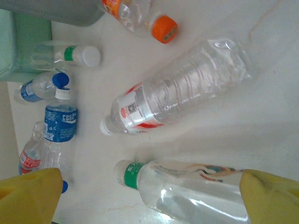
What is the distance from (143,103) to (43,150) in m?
0.309

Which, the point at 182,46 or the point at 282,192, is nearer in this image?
the point at 282,192

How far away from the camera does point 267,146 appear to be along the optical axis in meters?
0.194

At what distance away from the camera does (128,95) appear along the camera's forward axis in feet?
0.758

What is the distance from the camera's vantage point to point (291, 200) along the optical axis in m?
0.063

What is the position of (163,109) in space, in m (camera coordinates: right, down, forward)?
(0.017, -0.003, 0.208)

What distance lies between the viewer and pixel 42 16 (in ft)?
1.041

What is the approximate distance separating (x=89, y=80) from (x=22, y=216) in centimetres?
33.9

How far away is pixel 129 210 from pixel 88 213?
14.4 cm

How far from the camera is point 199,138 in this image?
9.46 inches

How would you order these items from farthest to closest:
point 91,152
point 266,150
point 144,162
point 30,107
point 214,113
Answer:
point 30,107
point 91,152
point 144,162
point 214,113
point 266,150

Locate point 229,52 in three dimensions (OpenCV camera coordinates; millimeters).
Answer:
(70, -52, 159)

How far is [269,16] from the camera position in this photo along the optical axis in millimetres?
184

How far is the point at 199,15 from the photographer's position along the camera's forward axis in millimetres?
228

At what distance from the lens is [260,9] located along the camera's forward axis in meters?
0.187

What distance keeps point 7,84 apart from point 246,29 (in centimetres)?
93.1

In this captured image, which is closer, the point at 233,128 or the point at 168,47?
the point at 233,128
